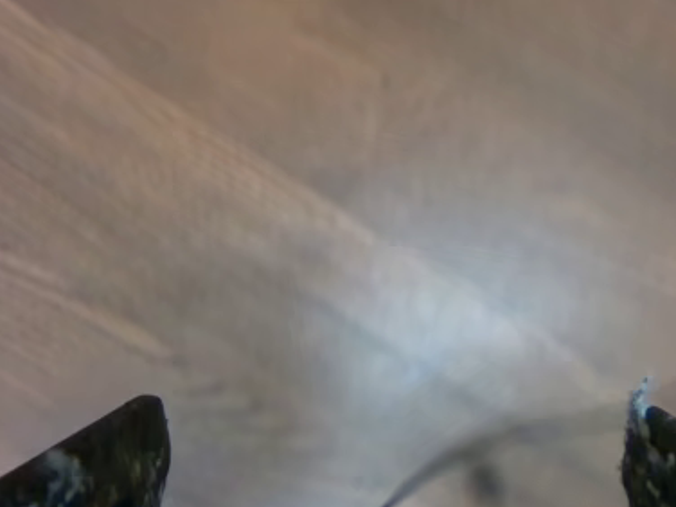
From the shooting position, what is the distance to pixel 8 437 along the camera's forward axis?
1.476ft

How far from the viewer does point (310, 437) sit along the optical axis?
0.455 meters

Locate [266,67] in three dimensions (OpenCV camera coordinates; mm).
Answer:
(-59, -159, 501)

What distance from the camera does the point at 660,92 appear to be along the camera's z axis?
511mm

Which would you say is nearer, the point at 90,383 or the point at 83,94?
the point at 90,383

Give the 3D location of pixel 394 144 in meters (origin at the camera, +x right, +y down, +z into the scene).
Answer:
(0.049, -0.093, 0.494)

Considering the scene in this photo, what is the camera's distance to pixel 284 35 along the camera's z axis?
0.506 meters

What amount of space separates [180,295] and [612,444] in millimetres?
365

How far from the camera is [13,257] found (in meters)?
0.470

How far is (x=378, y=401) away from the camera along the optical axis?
1.511 ft

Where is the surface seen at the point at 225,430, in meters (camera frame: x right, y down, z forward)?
(-0.082, 0.132, 0.454)

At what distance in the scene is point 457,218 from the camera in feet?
1.592

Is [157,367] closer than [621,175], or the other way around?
[157,367]

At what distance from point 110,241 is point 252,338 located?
0.437 feet

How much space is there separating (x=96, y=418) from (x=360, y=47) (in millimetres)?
362

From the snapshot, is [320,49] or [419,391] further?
[320,49]

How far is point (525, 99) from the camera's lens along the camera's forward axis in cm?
50.5

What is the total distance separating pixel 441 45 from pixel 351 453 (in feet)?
1.158

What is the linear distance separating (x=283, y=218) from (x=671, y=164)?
35.2 centimetres

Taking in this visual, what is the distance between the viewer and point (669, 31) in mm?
521

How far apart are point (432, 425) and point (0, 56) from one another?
45.5 centimetres
